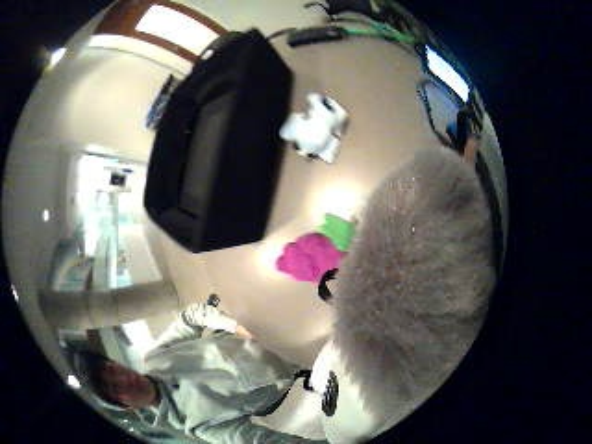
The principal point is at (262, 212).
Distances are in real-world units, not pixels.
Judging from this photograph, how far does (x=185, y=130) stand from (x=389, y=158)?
580mm

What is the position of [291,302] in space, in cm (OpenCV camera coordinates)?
(5.9, 18.5, 25.9)

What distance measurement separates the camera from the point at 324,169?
22.3 centimetres

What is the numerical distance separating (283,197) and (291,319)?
0.259m

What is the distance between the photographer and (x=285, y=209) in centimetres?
26.6

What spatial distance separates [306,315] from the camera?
0.240 m

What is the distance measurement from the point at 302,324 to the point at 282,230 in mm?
207

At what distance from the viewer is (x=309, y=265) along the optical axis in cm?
21.6

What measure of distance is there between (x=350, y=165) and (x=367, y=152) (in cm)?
3.5

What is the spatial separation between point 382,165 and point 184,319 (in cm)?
75.3

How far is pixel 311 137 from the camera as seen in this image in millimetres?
197

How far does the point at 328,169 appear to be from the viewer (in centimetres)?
22.0

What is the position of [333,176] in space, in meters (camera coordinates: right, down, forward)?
(0.116, -0.058, 0.215)

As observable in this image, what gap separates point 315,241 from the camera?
0.220 m

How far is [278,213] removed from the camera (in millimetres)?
275

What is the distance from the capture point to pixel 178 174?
454 mm

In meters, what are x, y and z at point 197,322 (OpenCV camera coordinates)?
(-0.259, 0.439, 0.442)
